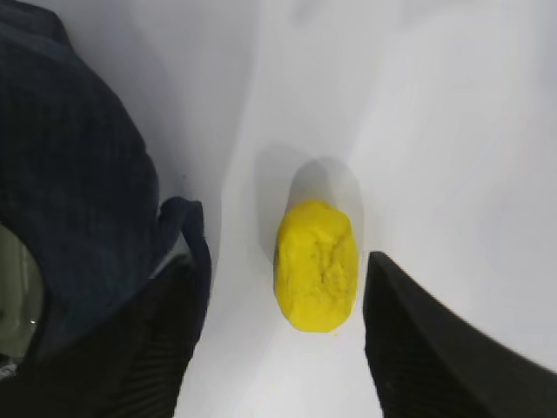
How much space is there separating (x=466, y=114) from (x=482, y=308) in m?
0.111

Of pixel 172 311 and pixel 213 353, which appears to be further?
pixel 213 353

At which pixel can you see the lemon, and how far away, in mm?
[318, 263], 223 mm

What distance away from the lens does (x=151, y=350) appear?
83 millimetres

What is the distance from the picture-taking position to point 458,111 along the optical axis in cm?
23.9

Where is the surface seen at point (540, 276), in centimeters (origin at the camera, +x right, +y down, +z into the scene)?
(14.5, 4.6, 24.0)

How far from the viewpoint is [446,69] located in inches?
9.35

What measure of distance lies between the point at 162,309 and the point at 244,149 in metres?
0.180

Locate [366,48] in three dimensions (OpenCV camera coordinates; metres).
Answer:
(0.049, -0.083, 0.244)

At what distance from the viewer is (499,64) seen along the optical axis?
0.763ft

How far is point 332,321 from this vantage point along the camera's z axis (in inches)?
8.91

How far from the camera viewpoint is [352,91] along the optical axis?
0.248 metres

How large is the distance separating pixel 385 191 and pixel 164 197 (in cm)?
13.8

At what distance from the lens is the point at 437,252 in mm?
249

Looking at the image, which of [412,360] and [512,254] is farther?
[512,254]

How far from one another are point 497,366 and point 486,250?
0.635 feet

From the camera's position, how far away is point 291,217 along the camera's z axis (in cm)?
24.2

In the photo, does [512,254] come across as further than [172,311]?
Yes
